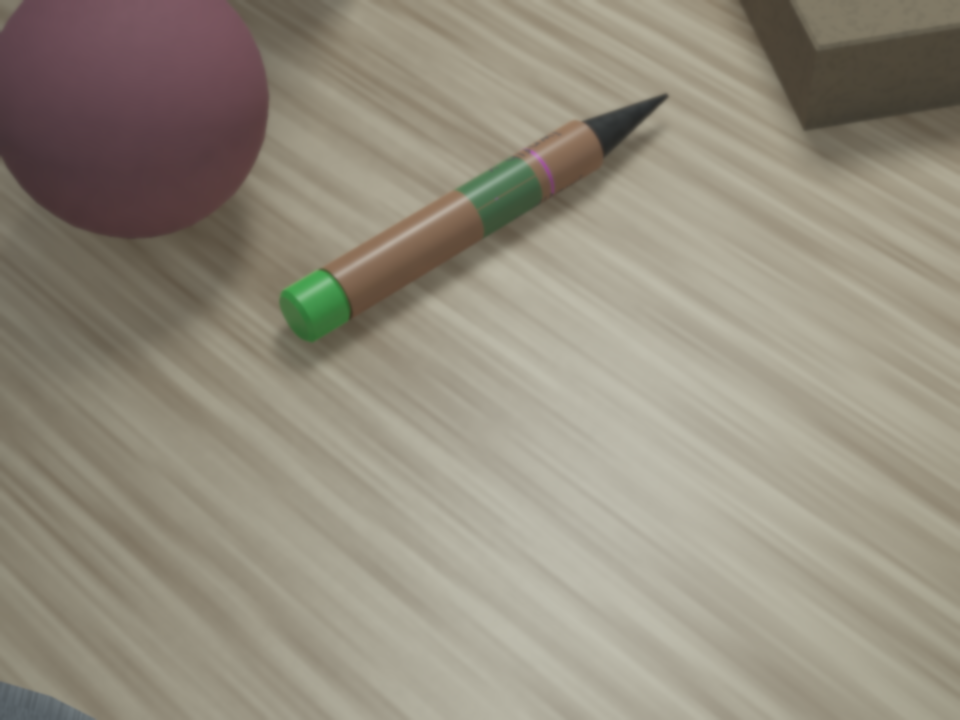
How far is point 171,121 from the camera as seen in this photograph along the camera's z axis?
1.061ft

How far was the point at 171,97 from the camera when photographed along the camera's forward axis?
322 mm

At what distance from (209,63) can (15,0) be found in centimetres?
11.2

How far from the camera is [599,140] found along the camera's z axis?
1.192ft

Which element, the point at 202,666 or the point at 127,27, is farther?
the point at 127,27

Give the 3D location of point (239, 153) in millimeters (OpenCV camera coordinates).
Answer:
(-48, -41, 338)

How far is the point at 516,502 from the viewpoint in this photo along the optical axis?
1.031ft

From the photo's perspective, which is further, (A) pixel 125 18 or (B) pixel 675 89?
(B) pixel 675 89

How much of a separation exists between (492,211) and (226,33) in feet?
0.212

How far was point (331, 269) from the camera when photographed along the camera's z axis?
0.337 meters

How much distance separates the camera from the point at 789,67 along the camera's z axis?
37.8 centimetres

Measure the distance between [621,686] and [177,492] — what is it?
9.1cm

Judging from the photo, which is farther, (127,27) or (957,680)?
(127,27)

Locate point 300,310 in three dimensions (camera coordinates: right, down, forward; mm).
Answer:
(-35, -10, 332)

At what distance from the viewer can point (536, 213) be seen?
36.3 centimetres

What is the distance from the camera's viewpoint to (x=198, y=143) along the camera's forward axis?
32.8 centimetres

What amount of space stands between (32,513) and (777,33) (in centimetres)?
19.4
